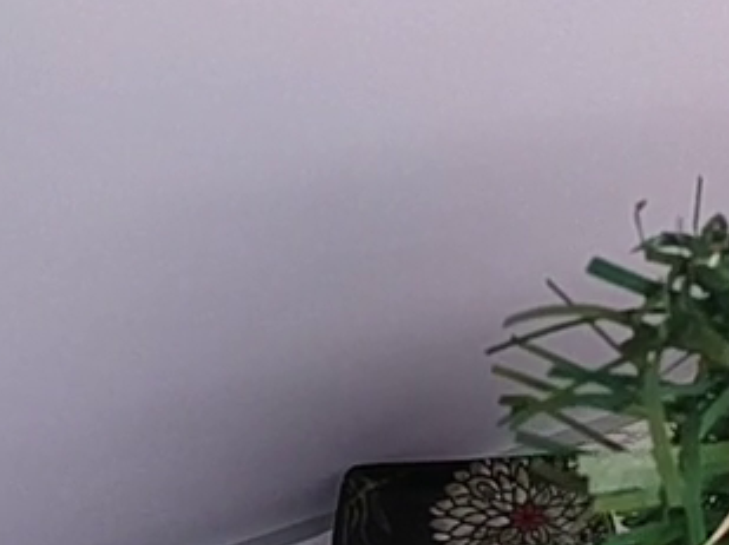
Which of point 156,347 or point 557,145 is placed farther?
point 557,145

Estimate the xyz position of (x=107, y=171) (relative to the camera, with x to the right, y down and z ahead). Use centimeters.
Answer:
(-15.2, -6.2, 45.5)

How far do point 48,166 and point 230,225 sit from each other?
0.120 metres

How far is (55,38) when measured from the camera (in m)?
0.416

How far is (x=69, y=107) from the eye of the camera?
0.434 meters

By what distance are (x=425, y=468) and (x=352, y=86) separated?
287 millimetres

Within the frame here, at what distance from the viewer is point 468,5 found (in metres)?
0.491

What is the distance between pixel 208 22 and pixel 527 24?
0.208 m

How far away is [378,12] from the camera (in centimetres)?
47.5

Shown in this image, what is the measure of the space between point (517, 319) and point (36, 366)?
348 millimetres

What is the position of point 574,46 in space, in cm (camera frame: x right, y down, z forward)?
(14.1, -16.0, 52.6)

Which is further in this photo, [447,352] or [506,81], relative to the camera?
[447,352]

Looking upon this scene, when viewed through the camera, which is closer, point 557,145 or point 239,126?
point 239,126

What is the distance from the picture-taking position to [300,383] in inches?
21.89

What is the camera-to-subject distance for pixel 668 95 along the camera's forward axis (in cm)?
56.9

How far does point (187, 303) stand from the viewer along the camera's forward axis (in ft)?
1.660

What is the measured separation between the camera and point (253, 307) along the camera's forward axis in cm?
52.3

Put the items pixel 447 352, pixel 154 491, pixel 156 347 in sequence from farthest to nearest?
pixel 447 352, pixel 154 491, pixel 156 347

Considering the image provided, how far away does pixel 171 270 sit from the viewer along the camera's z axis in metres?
0.493

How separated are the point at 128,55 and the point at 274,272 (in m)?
0.169

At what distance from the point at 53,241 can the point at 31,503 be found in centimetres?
19.2

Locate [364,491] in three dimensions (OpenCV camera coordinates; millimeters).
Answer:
(-1, 162, 574)

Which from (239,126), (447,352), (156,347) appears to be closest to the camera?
(239,126)
